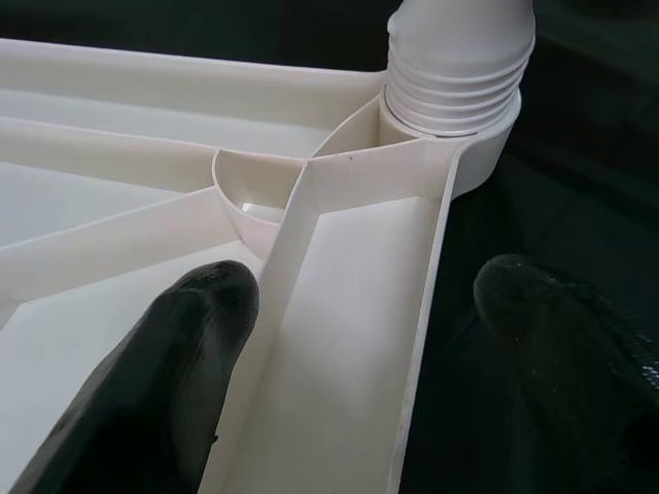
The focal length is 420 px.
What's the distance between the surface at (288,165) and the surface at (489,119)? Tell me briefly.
I'd say 8.4 cm.
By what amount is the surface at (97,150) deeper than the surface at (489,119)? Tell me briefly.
4.1 cm behind.
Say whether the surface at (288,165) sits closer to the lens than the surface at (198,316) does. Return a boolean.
False
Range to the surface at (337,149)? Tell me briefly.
It's 18.7 cm away.
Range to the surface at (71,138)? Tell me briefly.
I'd estimate 20.4 cm.
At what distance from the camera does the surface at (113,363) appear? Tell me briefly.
Somewhere near 6.1 cm.
